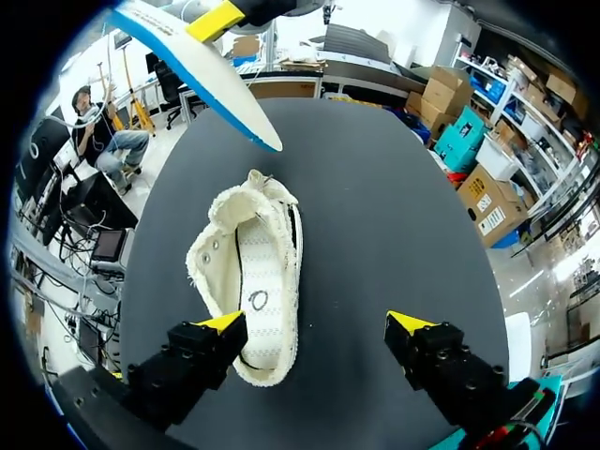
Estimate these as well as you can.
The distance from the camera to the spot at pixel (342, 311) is 23.3 cm.
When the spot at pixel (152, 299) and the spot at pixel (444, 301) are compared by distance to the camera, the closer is the spot at pixel (152, 299).
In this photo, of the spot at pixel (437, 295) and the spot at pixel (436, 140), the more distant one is the spot at pixel (436, 140).
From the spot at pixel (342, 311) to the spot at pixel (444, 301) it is 17.3 cm.
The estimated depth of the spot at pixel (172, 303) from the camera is 20.6 cm.
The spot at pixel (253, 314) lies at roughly 20.5 cm from the camera.
